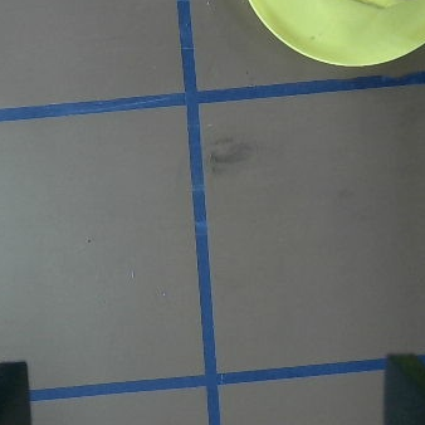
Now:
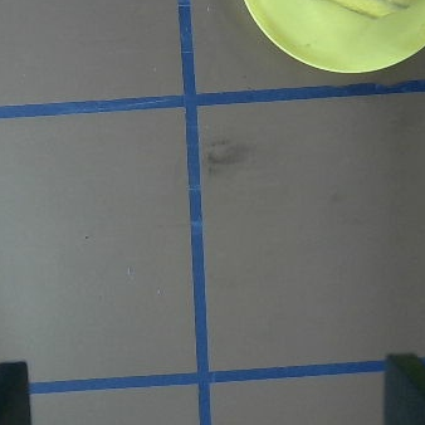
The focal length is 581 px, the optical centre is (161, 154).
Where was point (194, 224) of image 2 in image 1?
[198, 225]
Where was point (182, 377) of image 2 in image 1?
[190, 380]
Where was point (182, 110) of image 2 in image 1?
[184, 108]
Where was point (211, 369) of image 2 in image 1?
[219, 370]
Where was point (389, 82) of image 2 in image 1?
[396, 74]
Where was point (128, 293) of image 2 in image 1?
[133, 297]
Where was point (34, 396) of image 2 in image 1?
[38, 403]
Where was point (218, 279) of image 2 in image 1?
[224, 280]
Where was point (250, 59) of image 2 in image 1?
[253, 54]
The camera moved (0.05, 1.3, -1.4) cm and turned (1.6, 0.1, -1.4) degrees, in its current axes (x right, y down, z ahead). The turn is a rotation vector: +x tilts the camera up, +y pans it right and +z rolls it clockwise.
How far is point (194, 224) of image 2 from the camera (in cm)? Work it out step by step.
In image 1: (198, 225)
Lens distortion: small
Without the rotation = (198, 225) rotated by (-1.6, -0.1, 1.4) degrees = (195, 242)
Shift in y = 242 - 224 = 18 px
Pixels from centre = 242 - 154 = 88 px
Depth = (focal length * move down - pixels from centre * move ahead) / shift = (581 * 1.3 - 88 * (-1.4)) / 18 = (755.3 - (-123.2)) / 18 = 878.5 / 18 = 48.8 cm
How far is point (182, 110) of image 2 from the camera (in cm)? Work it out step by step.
In image 1: (184, 108)
Lens distortion: small
Without the rotation = (184, 108) rotated by (-1.6, -0.1, 1.4) degrees = (184, 125)
Shift in y = 125 - 110 = 15 px
Pixels from centre = 125 - 154 = -29 px
Depth = (focal length * move down - pixels from centre * move ahead) / shift = (581 * 1.3 - (-29) * (-1.4)) / 15 = (755.3 - 40.6) / 15 = 714.7 / 15 = 47.6 cm
